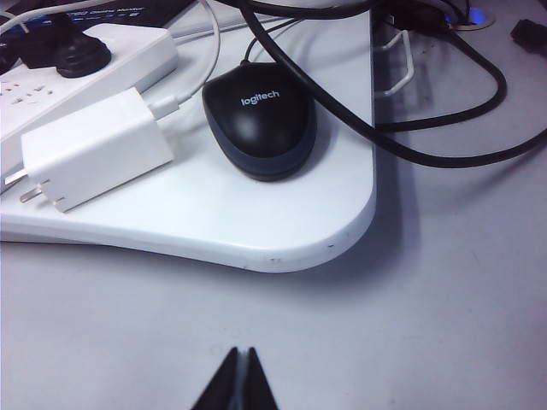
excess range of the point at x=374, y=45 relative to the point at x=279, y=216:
0.240 meters
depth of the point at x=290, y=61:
0.202 meters
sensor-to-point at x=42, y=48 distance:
0.269 meters
